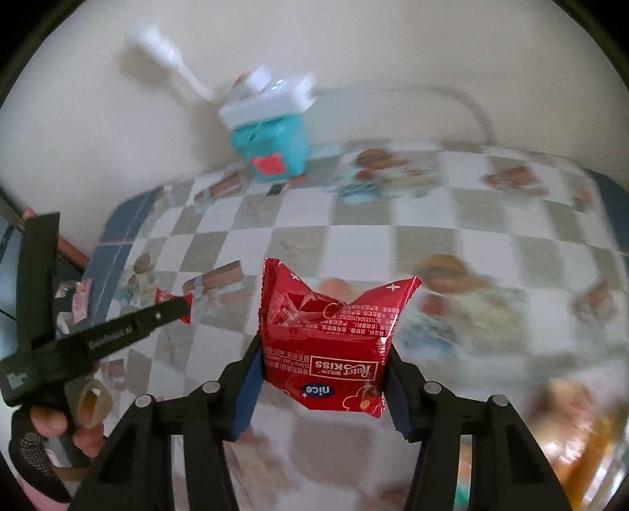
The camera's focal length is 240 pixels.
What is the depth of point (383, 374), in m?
0.09
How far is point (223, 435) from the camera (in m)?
0.06
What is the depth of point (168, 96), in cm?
23.7
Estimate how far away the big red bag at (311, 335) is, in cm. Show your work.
Physical size ≈ 5.1 cm
Endpoints: (259, 329), (389, 346)
Size in pixels = sqrt((389 - 259)^2 + (346 - 329)^2) = 131 px
Distance = focal length * physical size / size in pixels = 240 * 5.1 / 131 = 9.3 cm
